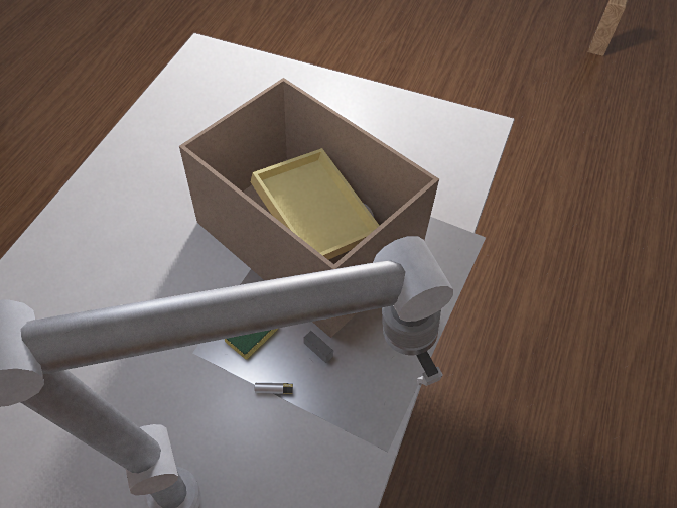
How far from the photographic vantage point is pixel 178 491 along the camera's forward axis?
35.59 inches

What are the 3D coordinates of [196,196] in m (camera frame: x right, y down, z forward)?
(-0.271, -0.111, 1.201)

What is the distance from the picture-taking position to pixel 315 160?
49.05 inches

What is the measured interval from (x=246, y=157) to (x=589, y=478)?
123.4 cm

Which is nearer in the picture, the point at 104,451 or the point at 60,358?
the point at 60,358

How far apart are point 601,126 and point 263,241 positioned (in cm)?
185.3

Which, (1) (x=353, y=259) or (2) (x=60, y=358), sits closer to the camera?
(2) (x=60, y=358)

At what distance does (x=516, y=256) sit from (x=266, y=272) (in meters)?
1.18

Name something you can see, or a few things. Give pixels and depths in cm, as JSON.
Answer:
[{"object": "tray", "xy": [315, 203], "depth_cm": 119.3}, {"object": "block", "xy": [318, 346], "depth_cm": 111.2}, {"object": "battery", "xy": [273, 388], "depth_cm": 107.2}]

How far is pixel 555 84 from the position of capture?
8.623 feet

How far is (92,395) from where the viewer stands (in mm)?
630

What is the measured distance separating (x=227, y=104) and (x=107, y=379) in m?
0.72

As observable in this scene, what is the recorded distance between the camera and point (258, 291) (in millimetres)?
597

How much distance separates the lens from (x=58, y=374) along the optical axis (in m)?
0.57

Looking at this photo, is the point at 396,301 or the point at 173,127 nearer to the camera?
the point at 396,301

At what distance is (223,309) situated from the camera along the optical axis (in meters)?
0.58

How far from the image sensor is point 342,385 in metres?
1.10

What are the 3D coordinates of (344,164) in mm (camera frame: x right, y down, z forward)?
(11, -176, 1253)
